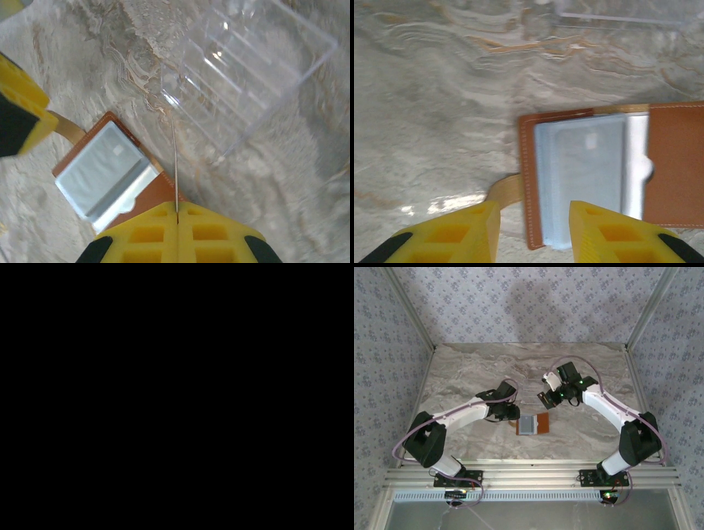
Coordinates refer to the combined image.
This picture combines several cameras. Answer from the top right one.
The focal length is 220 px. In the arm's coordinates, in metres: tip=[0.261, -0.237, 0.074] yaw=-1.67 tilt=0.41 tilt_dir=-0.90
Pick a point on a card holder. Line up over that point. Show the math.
Card holder: pixel (676, 164)
Spot straight below the gripper: (508, 168)
Error right in the picture ≈ 0.129 m
Error up in the picture ≈ -0.003 m
Picture right, in the arm's axes = (cos(yaw), sin(yaw)) = (cos(-1.67), sin(-1.67)) = (-0.099, -0.995)
Picture up, in the arm's axes = (-sin(yaw), cos(yaw)) = (0.995, -0.099)
Move = error right × picture right + error up × picture up = 0.129 × (-0.099, -0.995) + (-0.003) × (0.995, -0.099) = (-0.016, -0.128) m
Target = tip + move = (0.261, -0.237) + (-0.016, -0.128) = (0.245, -0.365) m
Length of the move = √((-0.016)² + (-0.128)²) = 0.129 m
Lined up already (within 0.02 m)? 0.129 ≥ 0.02, so no
